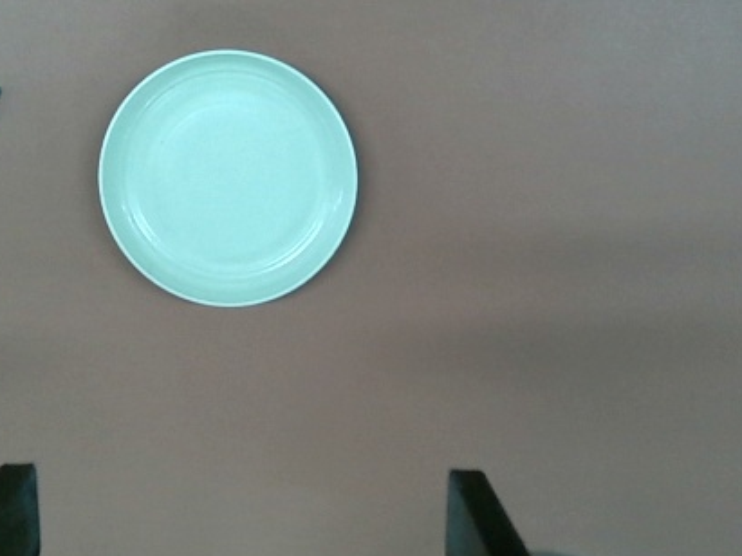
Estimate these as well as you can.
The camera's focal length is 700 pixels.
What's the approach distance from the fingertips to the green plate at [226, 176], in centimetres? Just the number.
40.4
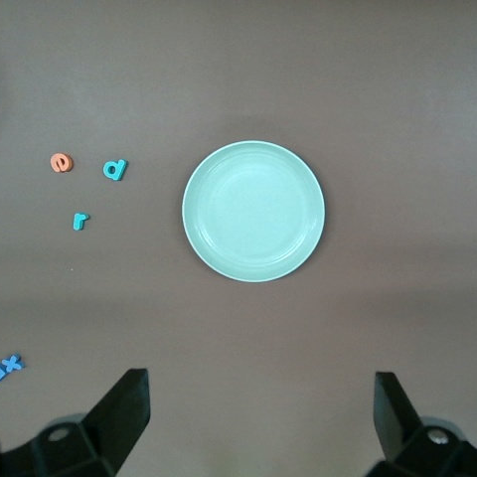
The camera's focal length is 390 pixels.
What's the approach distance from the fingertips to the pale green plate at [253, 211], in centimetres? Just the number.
40.5
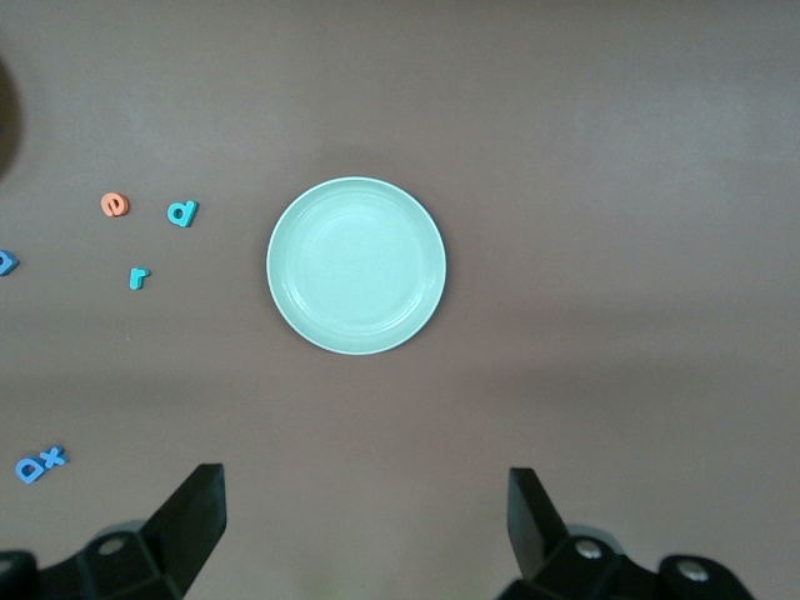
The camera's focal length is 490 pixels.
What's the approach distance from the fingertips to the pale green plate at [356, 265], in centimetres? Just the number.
40.5
